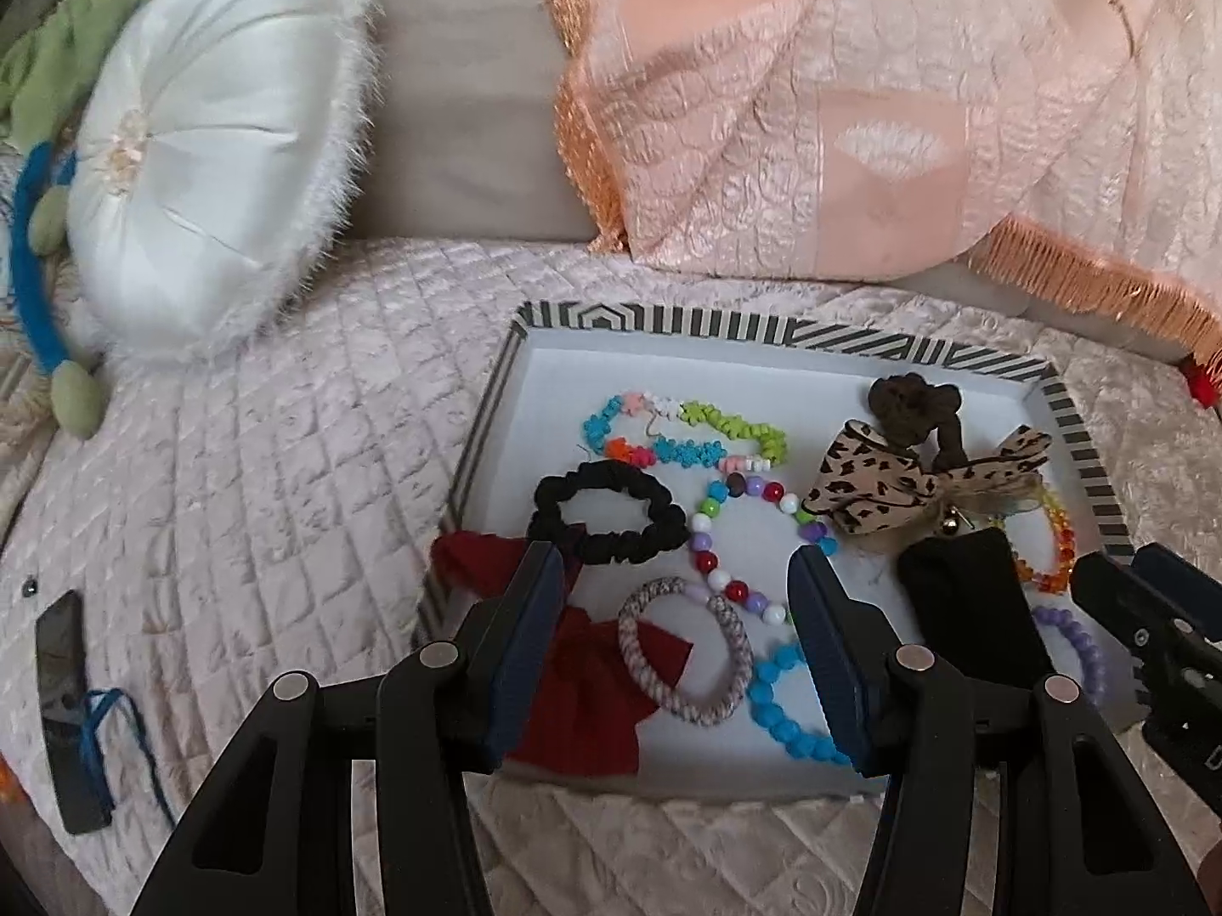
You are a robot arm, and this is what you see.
If the two objects switched spots, which would shift right in the camera's view, the peach fringed throw or the red bow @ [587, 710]?
Answer: the red bow
If the photo is cropped starting at the lower edge, would the red bow be removed before the peach fringed throw?
Answer: yes
Considering only the red bow and the peach fringed throw, is the peach fringed throw in the background or the foreground?
Answer: the background
If this photo were printed across a two-page spread, which page would the peach fringed throw be on, right or left?
Answer: right
Would `dist(the peach fringed throw) < dist(the red bow)` evaluate to true, with dist measured from the camera?
Answer: no
